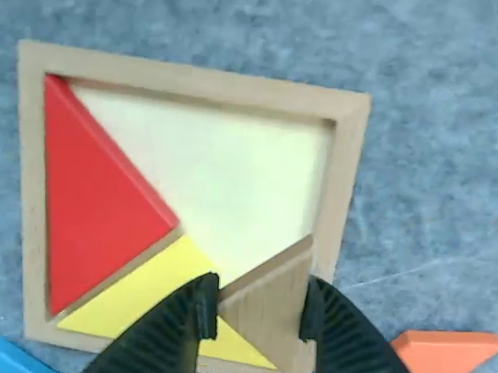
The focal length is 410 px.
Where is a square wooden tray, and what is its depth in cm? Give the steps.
Location: (188, 80)
Edge pixels: (21, 192), (340, 244)
Apparent size = sqrt((340 - 21)^2 + (244 - 192)^2) = 323 px
Actual size: about 11.9 cm
Depth = focal length * actual size / apparent size = 410 * 11.9 / 323 = 15.1 cm
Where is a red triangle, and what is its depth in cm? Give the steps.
Location: (96, 200)
Edge pixels: (46, 195), (156, 193)
Apparent size = sqrt((156 - 46)^2 + (195 - 193)^2) = 110 px
Actual size: about 4.1 cm
Depth = focal length * actual size / apparent size = 410 * 4.1 / 110 = 15.3 cm
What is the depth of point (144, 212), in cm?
15.1
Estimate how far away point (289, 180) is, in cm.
15.1
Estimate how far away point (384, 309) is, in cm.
16.3
